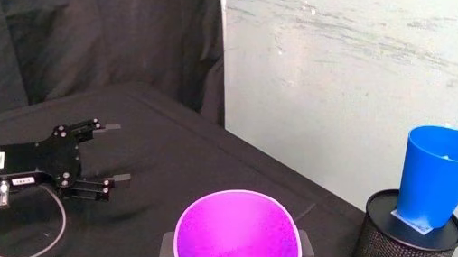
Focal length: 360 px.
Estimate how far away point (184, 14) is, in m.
0.921
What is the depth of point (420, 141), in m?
0.336
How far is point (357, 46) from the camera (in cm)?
70.6
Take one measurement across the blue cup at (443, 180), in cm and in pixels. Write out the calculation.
True size ≈ 9.3 cm
Edges: (436, 227), (452, 129)
Size in the image = √((452 - 436)² + (227 - 129)²) = 99 px
